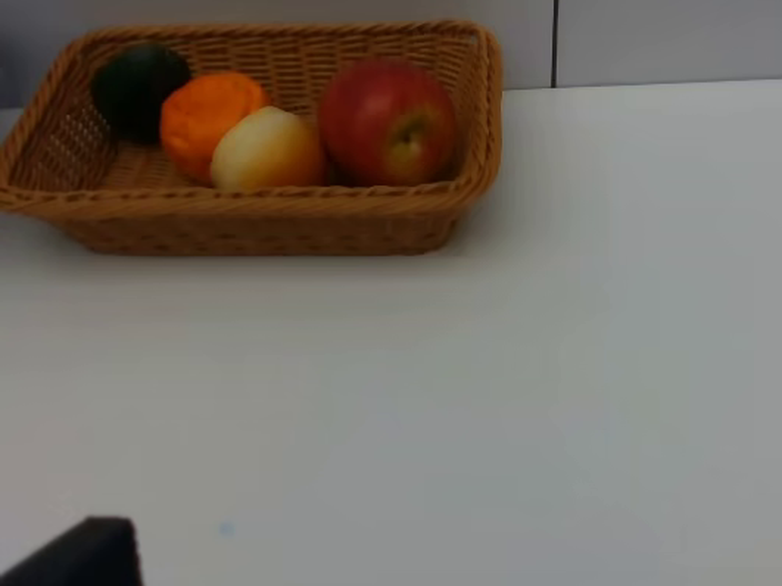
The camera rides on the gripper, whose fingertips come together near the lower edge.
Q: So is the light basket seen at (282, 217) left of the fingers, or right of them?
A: Left.
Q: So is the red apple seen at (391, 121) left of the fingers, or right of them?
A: Left.
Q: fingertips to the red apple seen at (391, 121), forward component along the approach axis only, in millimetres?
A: Approximately 435 millimetres.
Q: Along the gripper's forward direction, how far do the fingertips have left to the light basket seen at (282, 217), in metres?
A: Approximately 0.388 metres.
